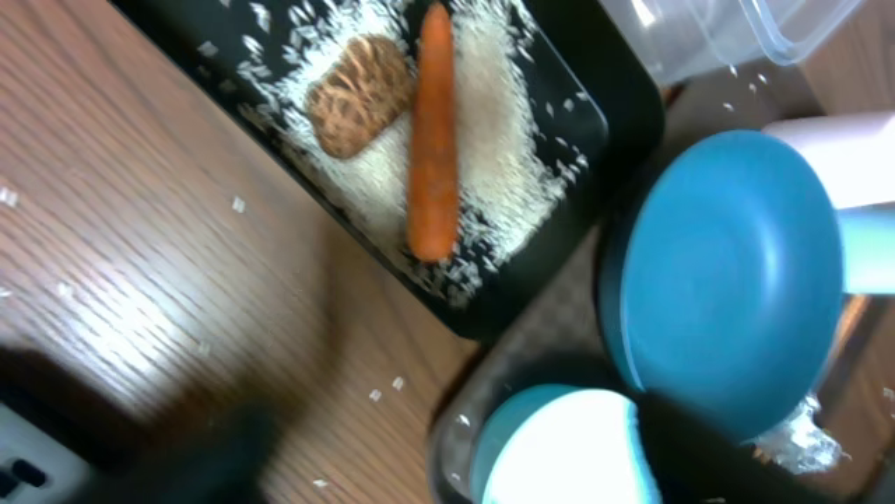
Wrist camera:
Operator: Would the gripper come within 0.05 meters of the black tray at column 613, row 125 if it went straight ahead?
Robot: No.
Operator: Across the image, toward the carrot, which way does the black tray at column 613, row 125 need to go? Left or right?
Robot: Left.
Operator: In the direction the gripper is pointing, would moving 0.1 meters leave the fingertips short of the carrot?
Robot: Yes.
